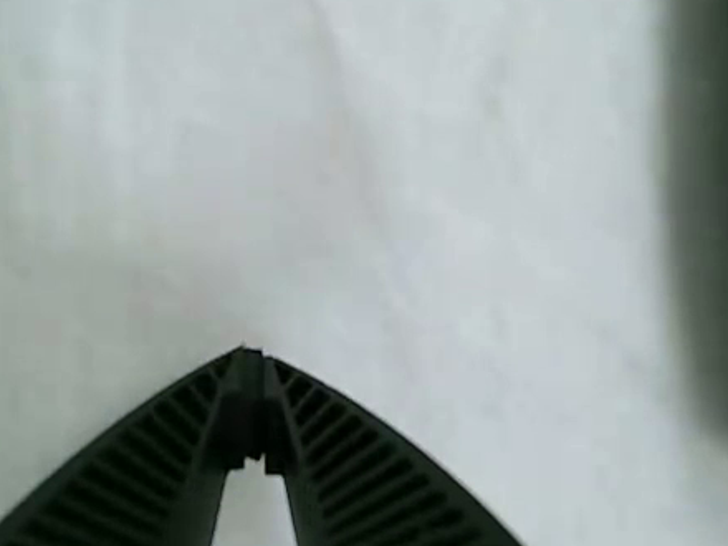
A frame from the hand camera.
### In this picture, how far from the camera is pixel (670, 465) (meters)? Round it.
Approximately 0.13 m

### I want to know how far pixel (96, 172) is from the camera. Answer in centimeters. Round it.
Approximately 13 cm

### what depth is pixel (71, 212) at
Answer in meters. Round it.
Approximately 0.13 m

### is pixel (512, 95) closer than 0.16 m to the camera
Yes

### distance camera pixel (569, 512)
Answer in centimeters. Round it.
Approximately 13 cm

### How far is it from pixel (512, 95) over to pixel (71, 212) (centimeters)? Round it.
Approximately 8 cm

